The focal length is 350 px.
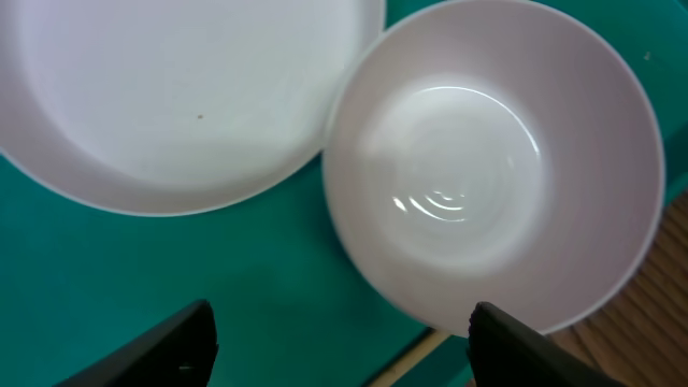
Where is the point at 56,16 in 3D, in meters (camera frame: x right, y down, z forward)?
(-0.137, -0.085, 0.167)

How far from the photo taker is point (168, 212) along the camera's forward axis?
0.472 feet

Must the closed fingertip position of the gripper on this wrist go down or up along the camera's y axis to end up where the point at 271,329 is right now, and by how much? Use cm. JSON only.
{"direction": "down", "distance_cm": 2.9}

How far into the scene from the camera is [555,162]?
0.526 feet

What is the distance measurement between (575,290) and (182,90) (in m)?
0.19

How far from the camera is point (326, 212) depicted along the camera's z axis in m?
0.17

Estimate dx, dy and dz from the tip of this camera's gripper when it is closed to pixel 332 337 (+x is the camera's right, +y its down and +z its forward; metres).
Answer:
(-0.004, 0.032, 0.067)

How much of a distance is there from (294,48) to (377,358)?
152mm

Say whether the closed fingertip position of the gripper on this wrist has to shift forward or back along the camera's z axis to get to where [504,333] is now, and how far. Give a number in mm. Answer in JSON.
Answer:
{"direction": "back", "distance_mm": 20}

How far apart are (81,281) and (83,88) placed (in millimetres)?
91

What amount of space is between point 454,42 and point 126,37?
0.15m

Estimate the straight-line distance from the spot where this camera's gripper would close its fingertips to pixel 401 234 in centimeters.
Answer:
7.6

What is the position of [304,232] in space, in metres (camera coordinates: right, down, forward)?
(-0.017, 0.019, 0.165)

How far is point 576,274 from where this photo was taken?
137mm

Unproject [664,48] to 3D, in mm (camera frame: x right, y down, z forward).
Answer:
(161, -71, 172)

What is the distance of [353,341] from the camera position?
0.529 feet

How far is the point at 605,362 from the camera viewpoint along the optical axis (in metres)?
0.17

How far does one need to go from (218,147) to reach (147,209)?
41 millimetres

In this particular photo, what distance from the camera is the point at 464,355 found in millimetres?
157

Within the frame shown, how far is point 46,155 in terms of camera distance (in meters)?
0.15

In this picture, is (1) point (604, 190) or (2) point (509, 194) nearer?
(1) point (604, 190)

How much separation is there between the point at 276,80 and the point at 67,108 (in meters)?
0.10

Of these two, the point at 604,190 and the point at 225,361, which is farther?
the point at 225,361

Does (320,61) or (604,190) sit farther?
(320,61)

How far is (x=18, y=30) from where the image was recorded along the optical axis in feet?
0.53
